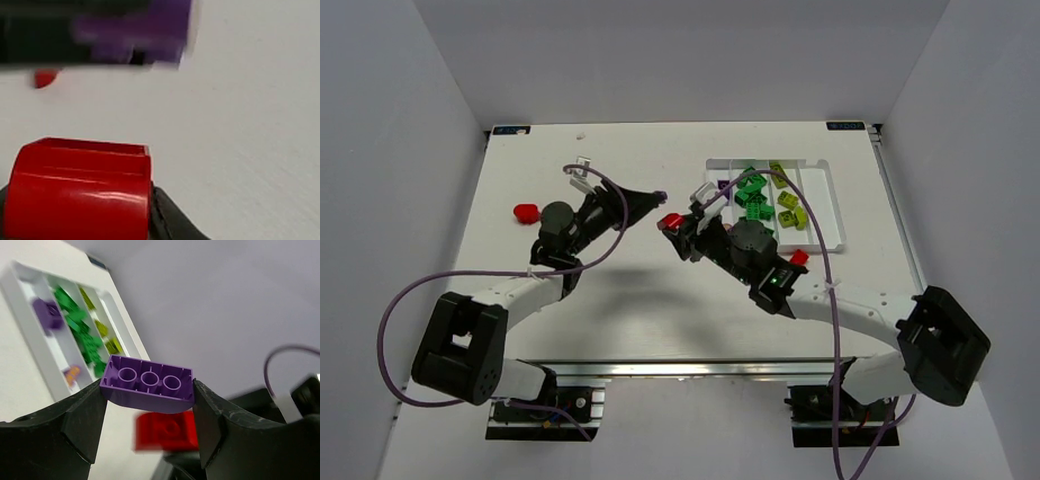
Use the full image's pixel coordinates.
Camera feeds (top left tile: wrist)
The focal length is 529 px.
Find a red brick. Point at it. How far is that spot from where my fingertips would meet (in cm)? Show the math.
Where the fingertips would meet: at (83, 199), depth ≈ 14.9 cm
Red brick: at (78, 190), depth ≈ 11.4 cm
Forward = object depth - fingertip depth = 11.4 - 14.9 = -3.5 cm
Right of the fingertips ≈ 0.1 cm
Down from the fingertips ≈ -0.6 cm
Distance = √(forward² + right² + down²) = √((-3.5)² + 0.1² + (-0.6)²) = 3.6 cm
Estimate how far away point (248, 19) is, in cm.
50.0
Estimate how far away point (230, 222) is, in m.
0.380
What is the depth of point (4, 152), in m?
0.414
